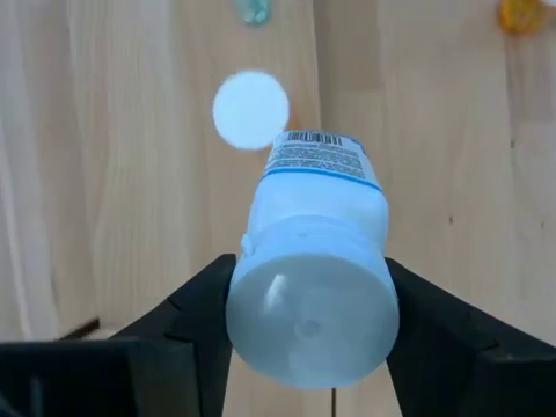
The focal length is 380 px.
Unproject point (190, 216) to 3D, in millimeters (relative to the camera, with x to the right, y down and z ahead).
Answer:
(-69, 6, 295)

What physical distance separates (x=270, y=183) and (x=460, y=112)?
10.14 inches

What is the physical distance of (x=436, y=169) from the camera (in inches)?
12.16

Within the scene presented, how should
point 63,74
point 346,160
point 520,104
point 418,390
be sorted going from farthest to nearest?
1. point 63,74
2. point 520,104
3. point 346,160
4. point 418,390

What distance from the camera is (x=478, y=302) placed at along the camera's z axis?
0.31m

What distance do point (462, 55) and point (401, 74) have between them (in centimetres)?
4.9

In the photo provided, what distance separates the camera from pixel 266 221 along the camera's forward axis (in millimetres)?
96

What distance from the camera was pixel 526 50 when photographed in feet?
0.96

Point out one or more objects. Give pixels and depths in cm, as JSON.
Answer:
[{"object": "white cap", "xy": [251, 110], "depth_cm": 21.7}, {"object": "blue-edged label", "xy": [320, 155], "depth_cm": 11.6}]

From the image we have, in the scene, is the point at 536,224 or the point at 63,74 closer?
the point at 536,224

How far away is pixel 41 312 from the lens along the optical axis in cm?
37.4

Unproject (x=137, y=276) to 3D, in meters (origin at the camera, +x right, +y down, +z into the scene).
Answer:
(-0.116, 0.056, 0.306)

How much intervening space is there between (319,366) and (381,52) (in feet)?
0.95

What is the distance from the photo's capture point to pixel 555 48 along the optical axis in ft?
0.95

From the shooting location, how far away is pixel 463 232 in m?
0.31

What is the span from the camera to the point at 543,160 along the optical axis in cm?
29.6

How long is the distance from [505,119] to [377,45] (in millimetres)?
119

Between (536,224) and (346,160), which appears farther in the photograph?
(536,224)
